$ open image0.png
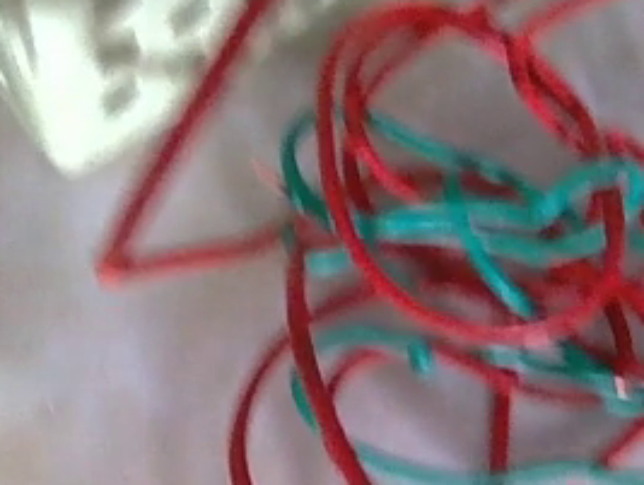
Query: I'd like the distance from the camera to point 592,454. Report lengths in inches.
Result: 7 in
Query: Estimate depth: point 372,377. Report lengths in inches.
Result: 7 in
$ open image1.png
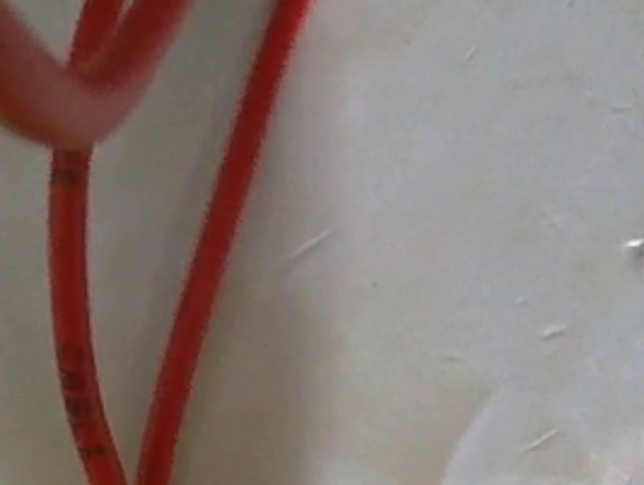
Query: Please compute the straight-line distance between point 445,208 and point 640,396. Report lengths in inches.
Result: 1 in
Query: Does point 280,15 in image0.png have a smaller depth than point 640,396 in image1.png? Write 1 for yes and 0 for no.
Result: 0
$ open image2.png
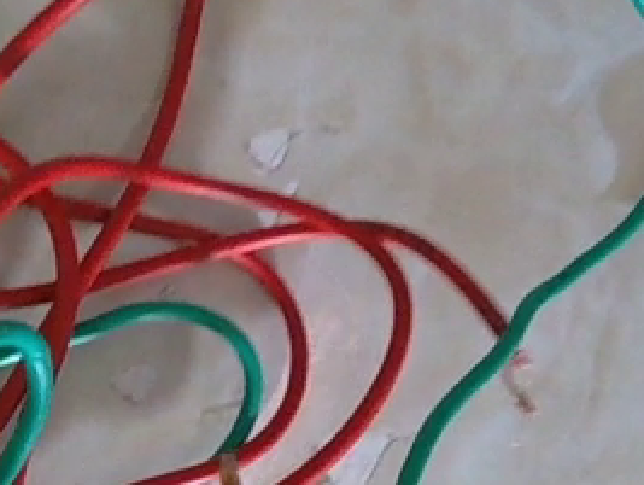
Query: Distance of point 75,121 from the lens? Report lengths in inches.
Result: 6 in
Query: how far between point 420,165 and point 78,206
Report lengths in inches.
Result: 3 in
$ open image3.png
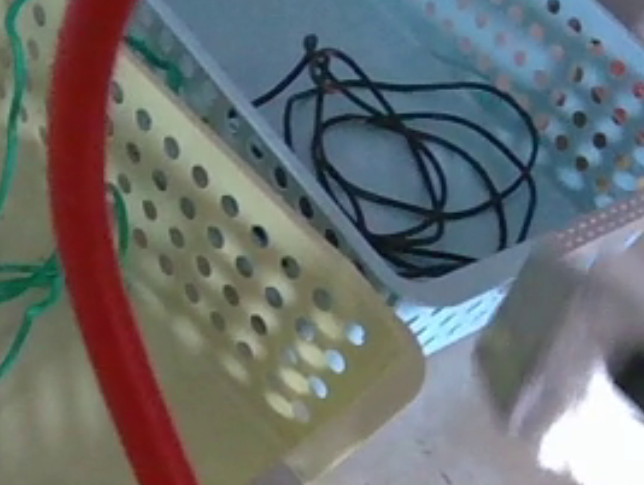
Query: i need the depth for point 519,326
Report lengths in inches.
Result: 6 in
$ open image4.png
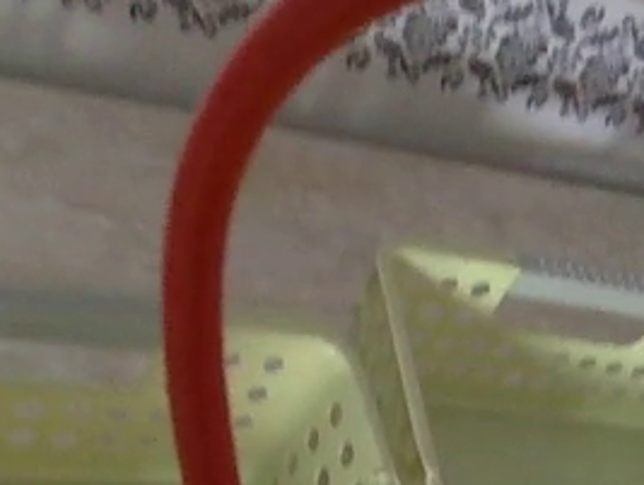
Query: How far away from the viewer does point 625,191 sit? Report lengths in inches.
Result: 25 in
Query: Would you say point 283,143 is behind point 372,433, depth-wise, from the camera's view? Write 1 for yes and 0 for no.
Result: 1
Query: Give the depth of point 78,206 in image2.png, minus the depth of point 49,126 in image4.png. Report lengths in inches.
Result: -12 in
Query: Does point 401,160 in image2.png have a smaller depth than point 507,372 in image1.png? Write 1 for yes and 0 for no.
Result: 0
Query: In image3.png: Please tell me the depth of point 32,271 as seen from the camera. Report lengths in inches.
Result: 14 in
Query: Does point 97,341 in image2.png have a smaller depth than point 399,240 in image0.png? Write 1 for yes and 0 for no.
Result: 1
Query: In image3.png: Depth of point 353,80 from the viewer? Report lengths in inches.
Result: 19 in
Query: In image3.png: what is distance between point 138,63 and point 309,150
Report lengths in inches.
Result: 5 in
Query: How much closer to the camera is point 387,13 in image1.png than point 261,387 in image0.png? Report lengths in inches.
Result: 3 in
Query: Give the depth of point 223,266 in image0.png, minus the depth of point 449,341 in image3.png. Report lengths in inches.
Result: -8 in
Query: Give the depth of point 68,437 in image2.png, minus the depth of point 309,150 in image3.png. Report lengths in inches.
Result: -12 in
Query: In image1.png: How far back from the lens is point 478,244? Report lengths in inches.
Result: 4 in
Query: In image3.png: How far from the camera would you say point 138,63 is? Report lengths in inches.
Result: 13 in
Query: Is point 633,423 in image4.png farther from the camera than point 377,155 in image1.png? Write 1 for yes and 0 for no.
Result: 1
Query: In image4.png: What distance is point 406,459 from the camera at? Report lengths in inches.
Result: 12 in
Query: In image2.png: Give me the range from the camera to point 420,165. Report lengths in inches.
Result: 7 in
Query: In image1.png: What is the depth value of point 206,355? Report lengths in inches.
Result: 4 in
